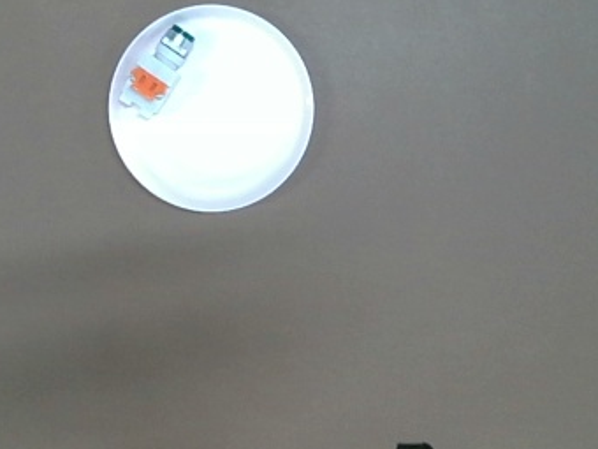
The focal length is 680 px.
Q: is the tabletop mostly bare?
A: yes, mostly bare
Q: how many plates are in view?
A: one
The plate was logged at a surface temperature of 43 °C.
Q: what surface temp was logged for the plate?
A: 43 °C
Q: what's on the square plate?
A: The plate is round; it holds a small white, orange and green part.
Q: Camera distance of point (451, 154)?
A: It's about 25.3 inches away.
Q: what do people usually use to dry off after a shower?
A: a towel
Q: Checking: how far is the spot @ (234, 147) from my camera right now?
A: Maybe 24.5 inches.
